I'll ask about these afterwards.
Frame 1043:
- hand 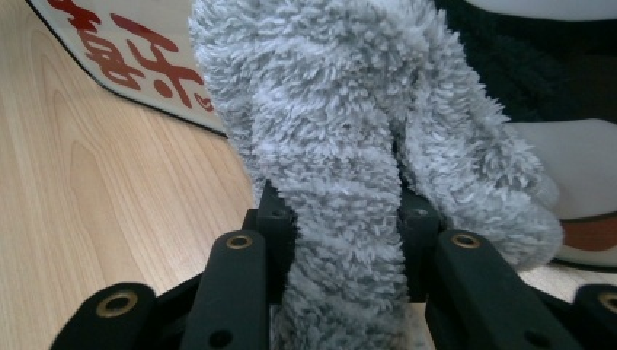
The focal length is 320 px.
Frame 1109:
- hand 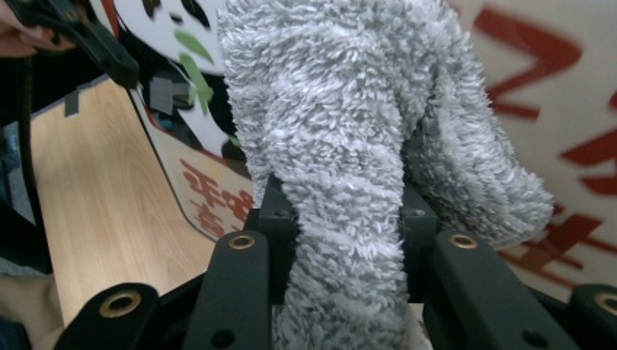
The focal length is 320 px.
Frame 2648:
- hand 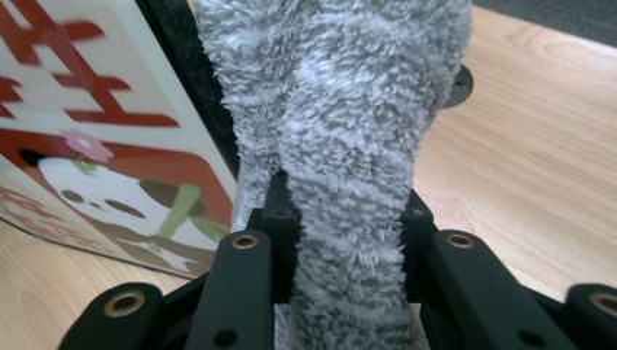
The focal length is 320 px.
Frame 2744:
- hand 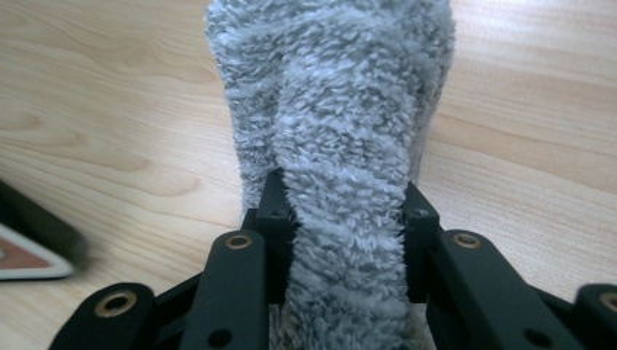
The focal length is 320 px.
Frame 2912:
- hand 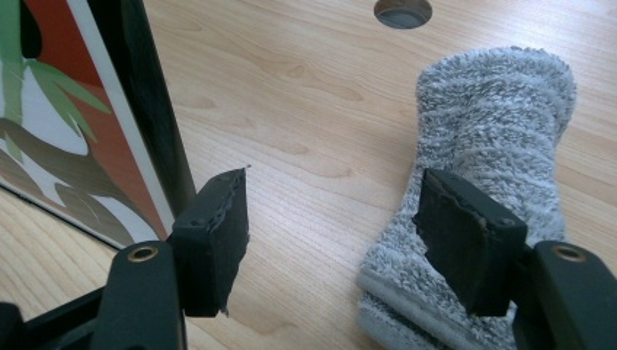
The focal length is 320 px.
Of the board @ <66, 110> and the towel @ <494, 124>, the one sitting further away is the towel.
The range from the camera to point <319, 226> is 8 in.
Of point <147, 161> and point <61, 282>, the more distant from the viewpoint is point <61, 282>.
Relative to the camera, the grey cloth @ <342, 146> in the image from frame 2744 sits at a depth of 3 in.
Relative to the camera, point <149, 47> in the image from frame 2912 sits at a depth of 3 in.
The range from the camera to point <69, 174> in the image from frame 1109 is 17 in.
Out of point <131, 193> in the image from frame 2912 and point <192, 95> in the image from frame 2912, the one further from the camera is point <192, 95> in the image from frame 2912.
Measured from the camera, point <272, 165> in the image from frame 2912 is 8 in away.
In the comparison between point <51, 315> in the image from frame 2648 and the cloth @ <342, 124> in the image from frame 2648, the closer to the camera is the cloth @ <342, 124> in the image from frame 2648.
